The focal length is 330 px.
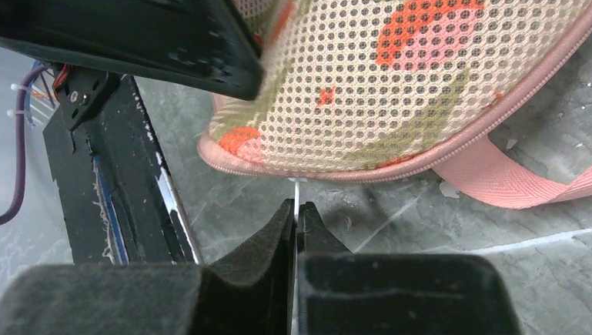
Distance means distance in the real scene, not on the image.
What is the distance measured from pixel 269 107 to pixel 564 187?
4.15 inches

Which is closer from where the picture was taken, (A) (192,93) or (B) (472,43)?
(B) (472,43)

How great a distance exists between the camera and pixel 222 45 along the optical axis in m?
0.116

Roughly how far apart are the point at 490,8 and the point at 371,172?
55mm

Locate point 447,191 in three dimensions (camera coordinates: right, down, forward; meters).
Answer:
(0.062, 0.010, 0.133)

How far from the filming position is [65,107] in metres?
0.310

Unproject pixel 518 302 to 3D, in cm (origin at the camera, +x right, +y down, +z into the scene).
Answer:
(7.9, 4.8, 11.4)

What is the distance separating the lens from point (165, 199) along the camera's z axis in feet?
0.744

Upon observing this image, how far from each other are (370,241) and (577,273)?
0.074 metres

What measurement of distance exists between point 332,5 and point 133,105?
210 millimetres

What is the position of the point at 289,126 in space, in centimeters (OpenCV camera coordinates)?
(-0.2, -1.4, 11.4)

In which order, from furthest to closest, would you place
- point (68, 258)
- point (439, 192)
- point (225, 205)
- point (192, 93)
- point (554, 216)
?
point (68, 258)
point (192, 93)
point (225, 205)
point (439, 192)
point (554, 216)

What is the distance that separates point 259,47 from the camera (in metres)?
0.125

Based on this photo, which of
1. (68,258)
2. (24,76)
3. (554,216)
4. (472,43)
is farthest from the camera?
(24,76)

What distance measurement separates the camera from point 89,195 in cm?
27.0

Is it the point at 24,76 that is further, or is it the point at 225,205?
the point at 24,76

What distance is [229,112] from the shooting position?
0.131 meters

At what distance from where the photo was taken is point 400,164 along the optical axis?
0.100 m

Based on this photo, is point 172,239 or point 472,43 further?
point 172,239

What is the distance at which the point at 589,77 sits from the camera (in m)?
0.114

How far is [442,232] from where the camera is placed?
0.132 metres

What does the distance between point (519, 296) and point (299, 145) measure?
0.312 feet

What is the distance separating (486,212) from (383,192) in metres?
0.042
